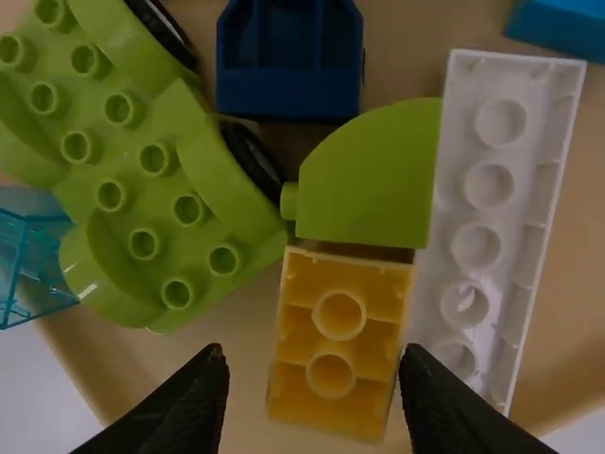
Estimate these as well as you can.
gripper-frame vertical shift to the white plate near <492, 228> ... 0.030 meters up
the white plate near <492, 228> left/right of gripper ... Right
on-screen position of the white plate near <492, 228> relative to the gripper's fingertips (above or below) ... Above
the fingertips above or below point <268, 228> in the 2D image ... Below
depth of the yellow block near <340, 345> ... 0.081 meters
